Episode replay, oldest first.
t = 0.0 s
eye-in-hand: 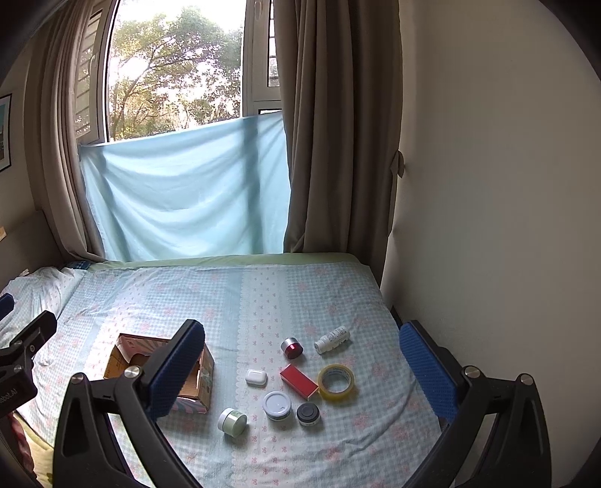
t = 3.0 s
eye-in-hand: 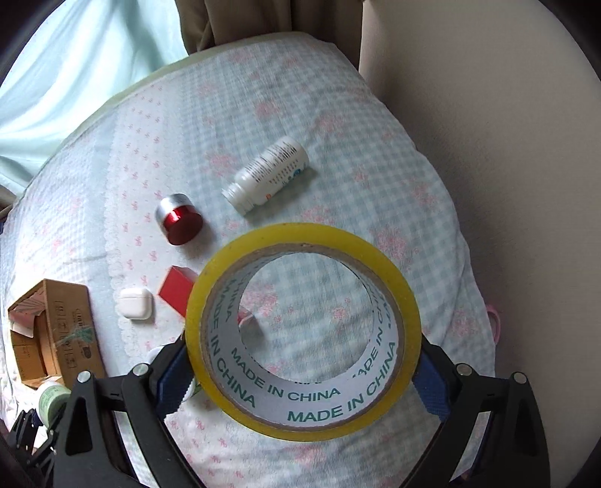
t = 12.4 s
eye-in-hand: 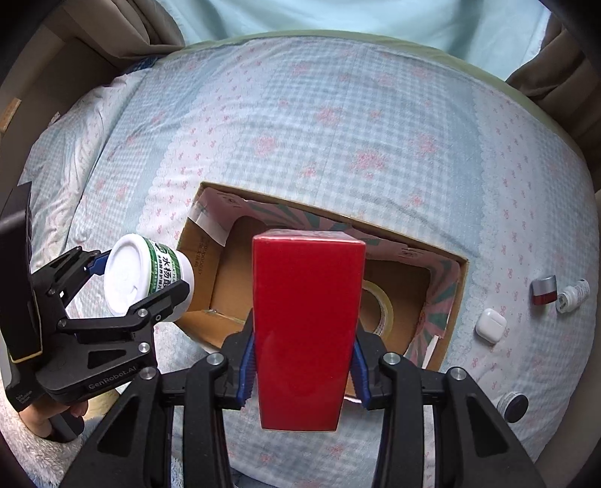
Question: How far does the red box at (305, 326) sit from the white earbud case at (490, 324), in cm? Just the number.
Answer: 32.5

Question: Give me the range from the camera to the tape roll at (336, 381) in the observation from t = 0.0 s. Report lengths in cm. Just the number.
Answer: 56.7

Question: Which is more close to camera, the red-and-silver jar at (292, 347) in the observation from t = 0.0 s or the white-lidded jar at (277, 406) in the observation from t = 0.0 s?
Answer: white-lidded jar

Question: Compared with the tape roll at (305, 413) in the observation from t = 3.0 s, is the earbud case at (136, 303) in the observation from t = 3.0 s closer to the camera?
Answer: no

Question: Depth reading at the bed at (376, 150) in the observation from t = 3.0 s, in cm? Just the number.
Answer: 31.0

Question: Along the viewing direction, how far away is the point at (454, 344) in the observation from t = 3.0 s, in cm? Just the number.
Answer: 24.9

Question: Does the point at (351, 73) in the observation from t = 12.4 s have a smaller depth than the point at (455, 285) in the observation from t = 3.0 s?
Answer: no

